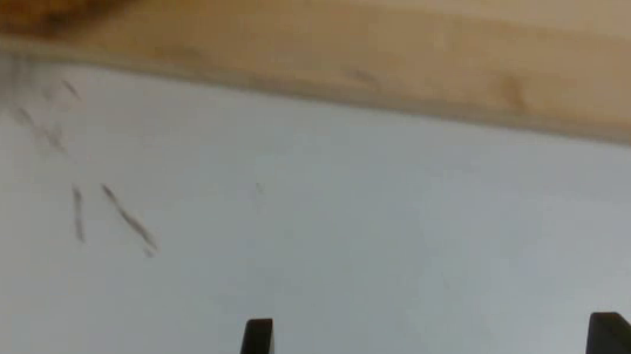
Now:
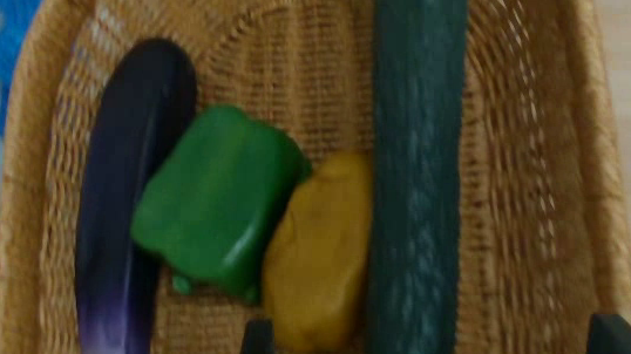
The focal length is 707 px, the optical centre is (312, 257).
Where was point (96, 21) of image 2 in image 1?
out of view
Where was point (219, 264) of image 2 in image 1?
out of view
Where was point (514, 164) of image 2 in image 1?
out of view
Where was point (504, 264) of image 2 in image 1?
out of view
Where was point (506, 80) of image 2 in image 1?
out of view
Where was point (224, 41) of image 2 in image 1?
out of view
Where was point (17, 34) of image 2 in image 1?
out of view
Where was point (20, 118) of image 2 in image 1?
out of view
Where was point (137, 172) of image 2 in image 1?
out of view
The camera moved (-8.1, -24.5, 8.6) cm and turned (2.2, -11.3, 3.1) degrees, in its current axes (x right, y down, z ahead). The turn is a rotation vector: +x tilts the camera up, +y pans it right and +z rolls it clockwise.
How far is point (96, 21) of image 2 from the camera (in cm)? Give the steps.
Same point in image 1: out of view, so can't triangulate
Estimated depth ≈ 36.5 cm
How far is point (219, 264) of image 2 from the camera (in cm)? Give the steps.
Same point in image 1: out of view, so can't triangulate
Estimated depth ≈ 30.3 cm
